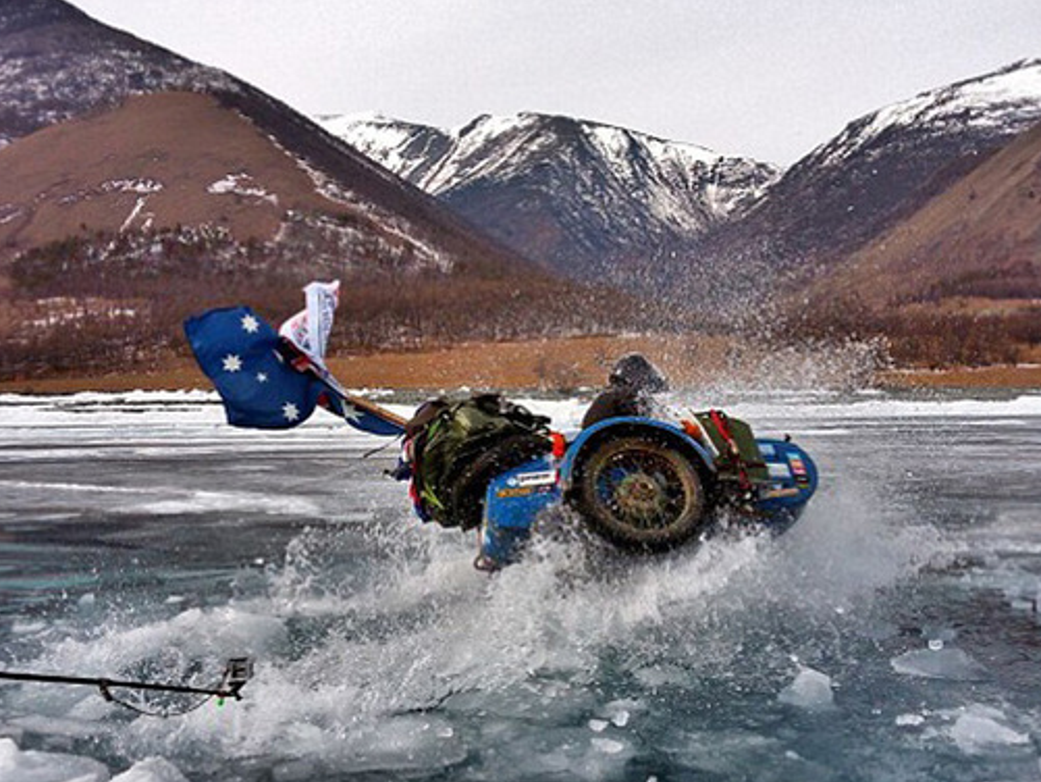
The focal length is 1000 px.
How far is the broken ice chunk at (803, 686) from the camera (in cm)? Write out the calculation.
Opposite edges: (778, 695), (834, 695)
Actual size ≈ 28.4 cm
Size in the image = 834 - 778 = 56 px
Distance = focal length × actual size / size in the image = 1000 × 28.4 / 56 = 507.1 cm
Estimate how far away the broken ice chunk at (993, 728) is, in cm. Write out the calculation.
Opposite edges: (948, 736), (1028, 736)
Actual size ≈ 36.2 cm
Size in the image = 1028 - 948 = 80 px
Distance = focal length × actual size / size in the image = 1000 × 36.2 / 80 = 452.5 cm
